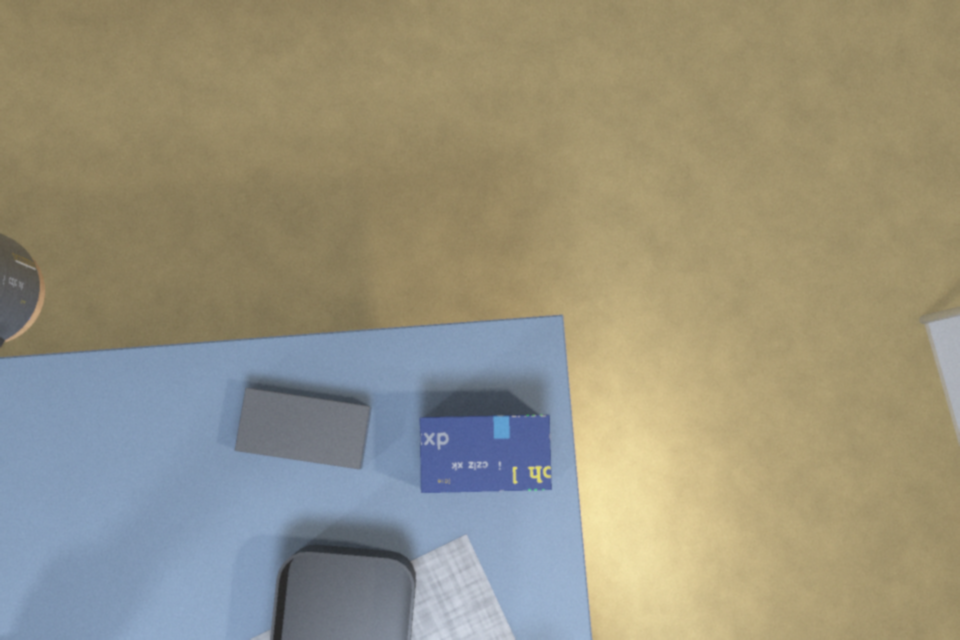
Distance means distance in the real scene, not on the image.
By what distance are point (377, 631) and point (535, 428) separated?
0.803 feet

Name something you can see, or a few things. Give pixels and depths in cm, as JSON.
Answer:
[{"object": "box", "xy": [485, 453], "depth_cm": 90.4}]

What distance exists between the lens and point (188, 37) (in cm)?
182.1

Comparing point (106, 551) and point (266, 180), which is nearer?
point (106, 551)

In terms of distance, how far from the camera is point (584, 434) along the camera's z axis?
177.0 centimetres

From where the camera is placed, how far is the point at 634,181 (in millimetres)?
1823

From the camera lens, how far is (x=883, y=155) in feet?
6.058

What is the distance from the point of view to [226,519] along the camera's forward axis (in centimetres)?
96.5

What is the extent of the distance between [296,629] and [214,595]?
0.083 meters

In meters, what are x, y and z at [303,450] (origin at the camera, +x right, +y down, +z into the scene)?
(-0.162, 0.120, 0.946)

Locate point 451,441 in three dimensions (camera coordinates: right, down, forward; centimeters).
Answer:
(-2.5, 10.7, 90.4)

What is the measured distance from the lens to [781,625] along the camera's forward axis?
5.732 feet

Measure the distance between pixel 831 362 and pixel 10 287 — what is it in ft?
4.776

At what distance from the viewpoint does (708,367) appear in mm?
1792

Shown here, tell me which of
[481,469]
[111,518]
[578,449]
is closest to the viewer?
[481,469]

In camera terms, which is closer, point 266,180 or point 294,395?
point 294,395

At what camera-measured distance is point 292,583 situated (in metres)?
0.956

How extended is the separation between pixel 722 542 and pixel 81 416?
1.152 m
